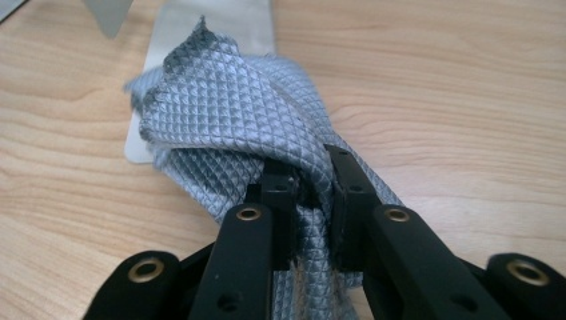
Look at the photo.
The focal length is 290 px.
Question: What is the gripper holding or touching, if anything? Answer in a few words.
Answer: A blue-grey textured cloth

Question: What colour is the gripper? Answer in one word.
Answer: Black

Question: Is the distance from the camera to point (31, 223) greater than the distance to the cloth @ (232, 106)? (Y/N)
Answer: Y

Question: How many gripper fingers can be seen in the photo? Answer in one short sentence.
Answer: There are two gripper fingers.

